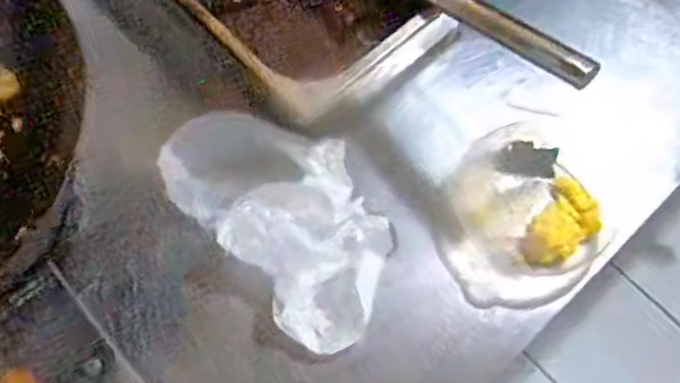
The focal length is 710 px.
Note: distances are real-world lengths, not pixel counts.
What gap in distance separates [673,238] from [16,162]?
153.9 centimetres

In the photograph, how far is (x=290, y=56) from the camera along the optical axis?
840mm

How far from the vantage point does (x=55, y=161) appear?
0.669m

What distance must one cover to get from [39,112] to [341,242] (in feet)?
1.021

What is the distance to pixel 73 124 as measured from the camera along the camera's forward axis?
68.0 cm

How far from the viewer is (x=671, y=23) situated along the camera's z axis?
33.94 inches

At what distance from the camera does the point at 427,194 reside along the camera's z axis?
2.588ft

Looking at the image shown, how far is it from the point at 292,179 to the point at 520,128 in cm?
25.6

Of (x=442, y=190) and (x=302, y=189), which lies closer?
(x=302, y=189)

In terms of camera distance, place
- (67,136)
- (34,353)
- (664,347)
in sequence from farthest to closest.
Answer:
(664,347), (67,136), (34,353)

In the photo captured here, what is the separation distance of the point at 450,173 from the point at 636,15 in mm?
319

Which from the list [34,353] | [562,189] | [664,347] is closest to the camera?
[34,353]

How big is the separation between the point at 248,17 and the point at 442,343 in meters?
0.437

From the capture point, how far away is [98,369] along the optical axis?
2.044ft

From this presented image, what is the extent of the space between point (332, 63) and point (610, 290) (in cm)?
113.5

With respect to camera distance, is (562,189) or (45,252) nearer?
(45,252)

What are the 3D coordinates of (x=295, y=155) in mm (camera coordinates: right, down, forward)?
(-46, -38, 742)

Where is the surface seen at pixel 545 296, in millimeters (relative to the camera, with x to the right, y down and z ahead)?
(218, 111, 751)

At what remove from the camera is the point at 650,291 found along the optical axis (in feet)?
5.593

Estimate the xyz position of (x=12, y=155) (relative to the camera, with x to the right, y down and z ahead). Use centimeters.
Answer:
(-29.7, -3.2, 64.5)

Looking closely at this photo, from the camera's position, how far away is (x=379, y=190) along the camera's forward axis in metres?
0.785

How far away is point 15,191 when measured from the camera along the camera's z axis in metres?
0.640

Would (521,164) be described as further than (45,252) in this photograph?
Yes
